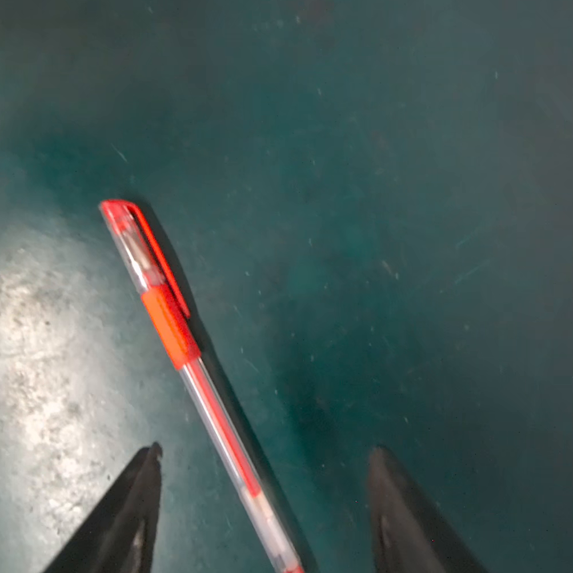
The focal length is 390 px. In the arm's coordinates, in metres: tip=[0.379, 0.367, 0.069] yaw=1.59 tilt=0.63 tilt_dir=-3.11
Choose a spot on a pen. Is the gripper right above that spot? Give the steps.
Pen: pixel (141, 253)
Going straight down, the gripper lands at: (257, 419)
Error right in the image ≈ -0.045 m
Error up in the image ≈ 0.059 m
Image right, in the arm's axes = (cos(yaw), sin(yaw)) = (cos(1.59), sin(1.59)) = (-0.019, 1.000)
Image up, in the arm's axes = (-sin(yaw), cos(yaw)) = (-1.000, -0.019)
Move = error right · image right + error up · image up = -0.045 · (-0.019, 1.000) + 0.059 · (-1.000, -0.019) = (-0.058, -0.046) m
New position = tip + move = (0.379, 0.367) + (-0.058, -0.046) = (0.321, 0.321) m
Distance to move = √((-0.058)² + (-0.046)²) = 0.074 m
Lined up (within 0.02 m)? 0.074 ≥ 0.02, so no
